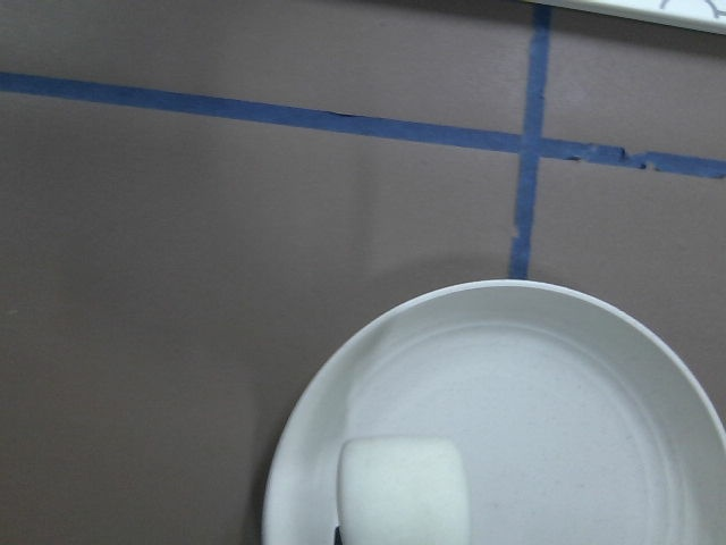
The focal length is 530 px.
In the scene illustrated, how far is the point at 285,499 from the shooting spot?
219mm

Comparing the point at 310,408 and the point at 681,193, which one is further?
the point at 681,193

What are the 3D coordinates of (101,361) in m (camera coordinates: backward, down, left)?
(-0.238, 0.039, 0.118)

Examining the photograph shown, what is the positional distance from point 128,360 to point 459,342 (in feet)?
0.491

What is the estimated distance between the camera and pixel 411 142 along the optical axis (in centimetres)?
25.5

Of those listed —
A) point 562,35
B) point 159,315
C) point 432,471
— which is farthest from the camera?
point 562,35

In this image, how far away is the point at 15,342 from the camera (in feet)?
0.781

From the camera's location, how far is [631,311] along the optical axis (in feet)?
0.817

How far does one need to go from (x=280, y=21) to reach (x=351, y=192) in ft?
0.305

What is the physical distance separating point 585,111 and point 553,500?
18.4 centimetres

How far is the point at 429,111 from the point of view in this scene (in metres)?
0.257

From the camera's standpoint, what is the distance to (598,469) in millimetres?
236

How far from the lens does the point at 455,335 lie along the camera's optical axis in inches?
9.26

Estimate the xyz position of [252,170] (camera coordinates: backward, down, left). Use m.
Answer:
(-0.250, -0.050, 0.053)

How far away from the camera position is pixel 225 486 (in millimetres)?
234

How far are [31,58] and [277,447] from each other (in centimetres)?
21.9

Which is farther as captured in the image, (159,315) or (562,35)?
(562,35)

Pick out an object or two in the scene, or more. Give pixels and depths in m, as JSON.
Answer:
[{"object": "bun", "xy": [404, 488], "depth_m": 0.137}, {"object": "plate", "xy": [566, 385], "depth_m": 0.239}]
